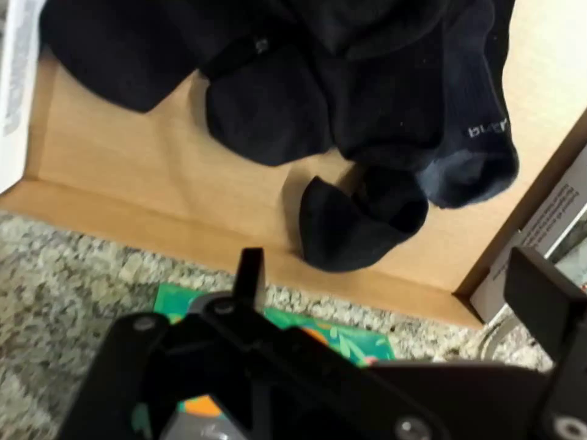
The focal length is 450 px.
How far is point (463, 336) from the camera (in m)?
0.471
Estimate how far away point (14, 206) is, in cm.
29.7
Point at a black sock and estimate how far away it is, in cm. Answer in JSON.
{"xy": [384, 89], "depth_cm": 29.3}
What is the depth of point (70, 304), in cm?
38.0
